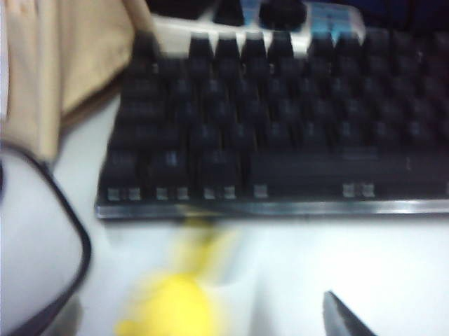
Query: How far would the fingers have to move in a straight line to touch the doll at (172, 308) in meters?
Result: 0.053 metres
